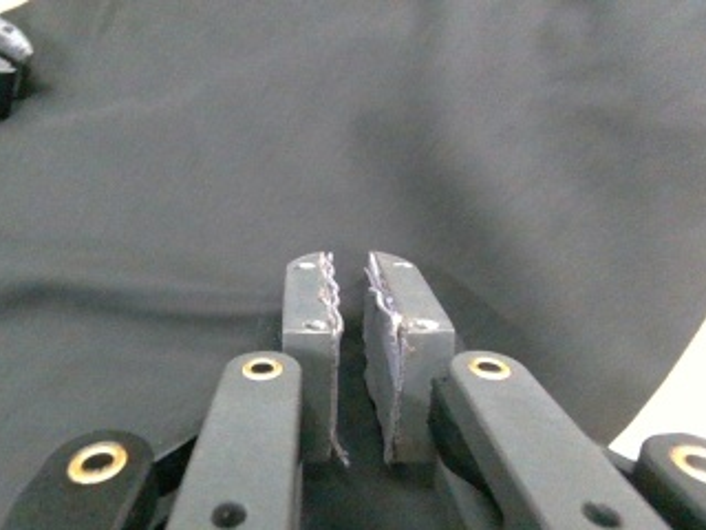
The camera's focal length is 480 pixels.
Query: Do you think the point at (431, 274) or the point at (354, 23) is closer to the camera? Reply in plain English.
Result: The point at (431, 274) is nearer the lens.
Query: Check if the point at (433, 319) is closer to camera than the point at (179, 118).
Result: Yep
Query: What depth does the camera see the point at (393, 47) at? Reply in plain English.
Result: Around 17.0 cm.
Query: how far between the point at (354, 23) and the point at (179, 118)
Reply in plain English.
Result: roughly 7.3 cm
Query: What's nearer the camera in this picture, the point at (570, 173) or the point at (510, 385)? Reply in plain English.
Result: The point at (510, 385), by the look of it.
